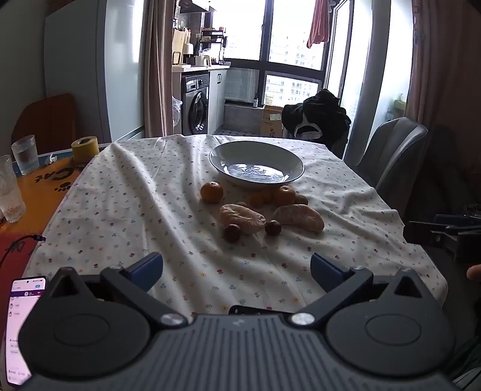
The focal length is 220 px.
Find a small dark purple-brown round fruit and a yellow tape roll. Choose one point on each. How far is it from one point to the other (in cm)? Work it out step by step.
Small dark purple-brown round fruit: pixel (233, 230), depth: about 31.9 cm
Yellow tape roll: pixel (86, 147), depth: about 48.8 cm
Difference in the image plane: about 44.2 cm
Depth difference = 48.8 - 31.9 = 16.9 cm
Distance = sqrt(difference in the image plane^2 + depth difference^2) = sqrt(44.2^2 + 16.9^2) = 47.3 cm
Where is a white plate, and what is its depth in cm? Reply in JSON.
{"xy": [246, 163], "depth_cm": 52.8}
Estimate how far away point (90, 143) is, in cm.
49.6
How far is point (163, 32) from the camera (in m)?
1.02
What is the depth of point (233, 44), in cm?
248.3
